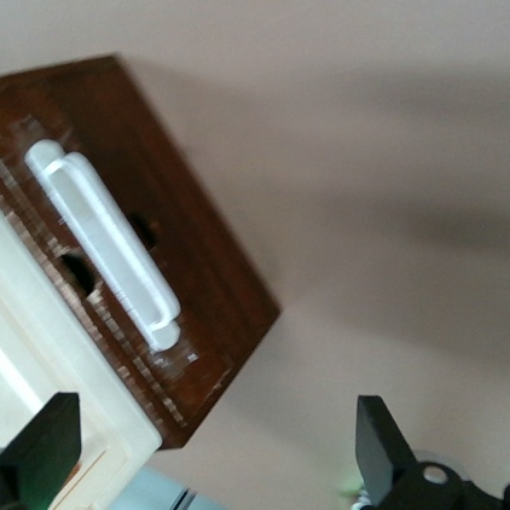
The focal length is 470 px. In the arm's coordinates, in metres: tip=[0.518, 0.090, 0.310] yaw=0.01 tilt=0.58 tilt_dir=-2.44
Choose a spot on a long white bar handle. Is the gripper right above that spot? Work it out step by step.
Long white bar handle: at (73, 186)
Spot straight below the gripper: (395, 126)
Offset right in the picture: about -0.227 m
Offset up in the picture: about -0.038 m
Picture right, in the arm's axes = (cos(yaw), sin(yaw)) = (cos(0.01), sin(0.01)) = (1.000, 0.010)
Picture up, in the arm's axes = (-sin(yaw), cos(yaw)) = (-0.010, 1.000)
Move = offset right * picture right + offset up * picture up = -0.227 * (1.000, 0.010) + (-0.038) * (-0.010, 1.000) = (-0.227, -0.040) m
New position = tip + move = (0.518, 0.090) + (-0.227, -0.040) = (0.291, 0.050) m
Distance to move = sqrt((-0.227)^2 + (-0.040)^2) = 0.230 m
Lined up (within 0.02 m)? 0.230 >= 0.02, so no
